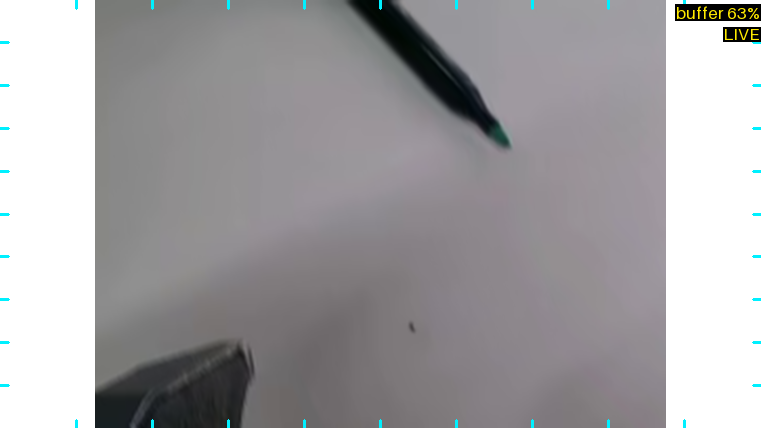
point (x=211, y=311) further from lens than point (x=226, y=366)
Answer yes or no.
Yes.
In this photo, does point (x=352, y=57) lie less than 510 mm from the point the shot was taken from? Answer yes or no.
Yes.
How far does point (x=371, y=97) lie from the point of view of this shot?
253 mm.
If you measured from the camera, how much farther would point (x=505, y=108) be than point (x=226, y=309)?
67 mm.
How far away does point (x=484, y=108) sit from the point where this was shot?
251 mm.
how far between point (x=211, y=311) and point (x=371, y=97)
90 mm.
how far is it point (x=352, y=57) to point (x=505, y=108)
50 mm.
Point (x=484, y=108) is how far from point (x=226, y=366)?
170 mm.
